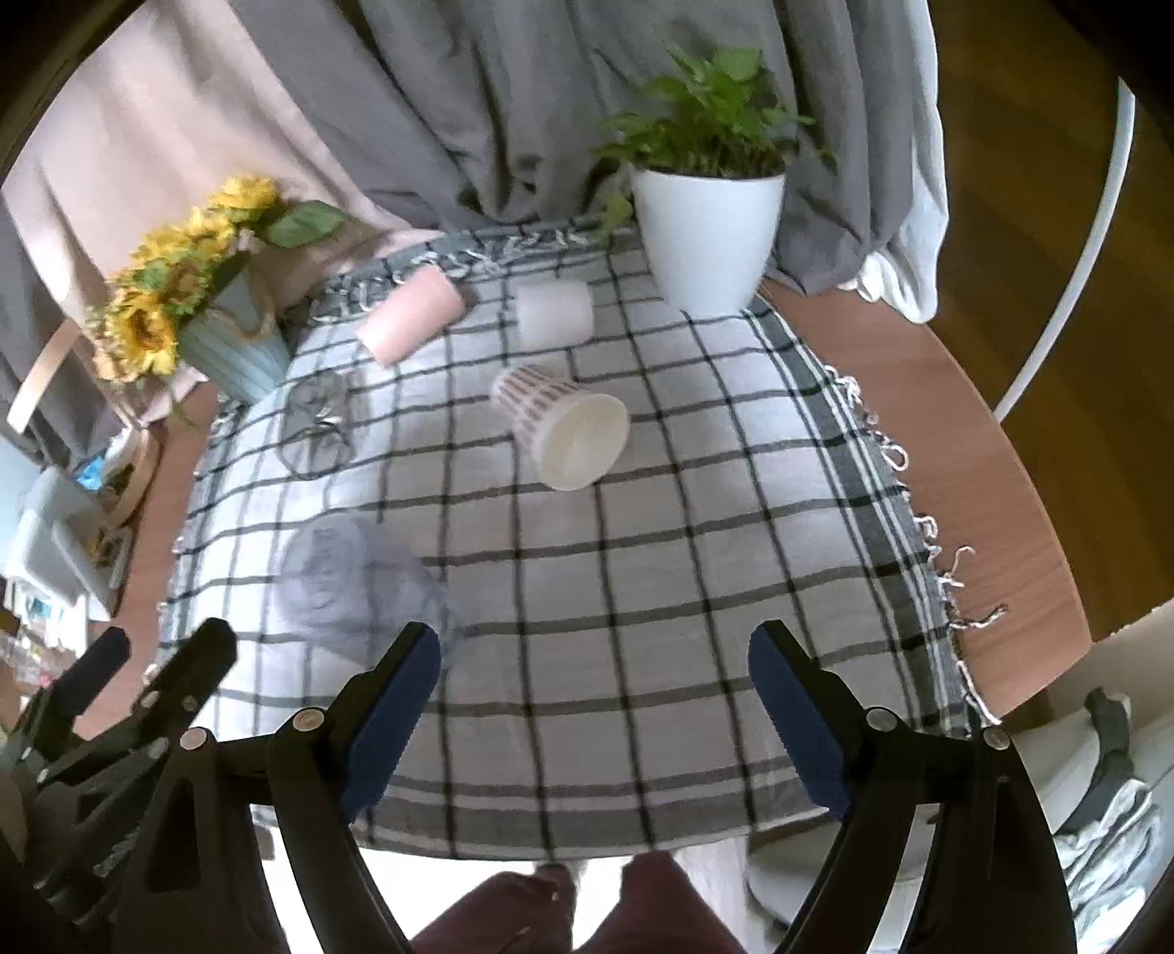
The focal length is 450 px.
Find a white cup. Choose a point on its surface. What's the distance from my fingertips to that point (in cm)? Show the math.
Where the fingertips would meet: at (597, 629), depth ≈ 12.9 cm
White cup: at (572, 432), depth ≈ 29.1 cm
Ahead = object depth - fingertip depth = 29.1 - 12.9 = 16.2 cm
Right of the fingertips ≈ -1.5 cm
Down from the fingertips ≈ -8.3 cm
Distance = √(ahead² + right² + down²) = √(16.2² + (-1.5)² + (-8.3)²) = 18.3 cm
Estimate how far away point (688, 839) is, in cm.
20.2
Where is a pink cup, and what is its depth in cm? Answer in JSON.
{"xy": [417, 310], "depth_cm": 40.1}
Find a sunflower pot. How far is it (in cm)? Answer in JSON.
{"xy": [234, 343], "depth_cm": 37.2}
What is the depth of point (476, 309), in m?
0.460
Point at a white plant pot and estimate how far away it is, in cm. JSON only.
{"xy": [706, 230], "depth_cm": 32.2}
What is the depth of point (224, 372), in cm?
38.9
